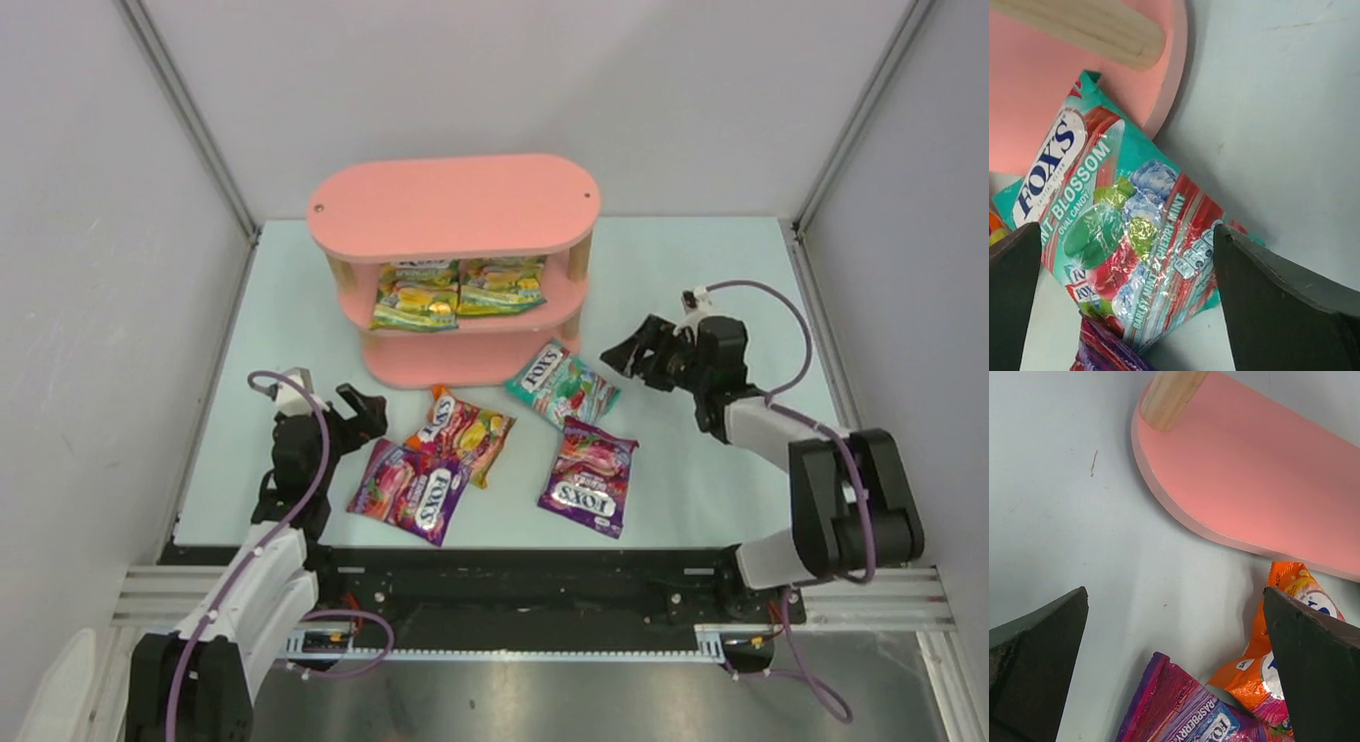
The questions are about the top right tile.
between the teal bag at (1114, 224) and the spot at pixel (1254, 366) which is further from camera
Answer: the teal bag at (1114, 224)
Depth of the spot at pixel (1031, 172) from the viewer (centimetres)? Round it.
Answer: approx. 25 centimetres
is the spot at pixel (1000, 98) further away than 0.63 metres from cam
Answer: no
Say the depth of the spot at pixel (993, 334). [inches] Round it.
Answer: approx. 4 inches
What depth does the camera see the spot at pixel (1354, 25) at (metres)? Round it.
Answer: approx. 0.19 metres
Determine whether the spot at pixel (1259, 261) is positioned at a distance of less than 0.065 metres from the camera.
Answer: no
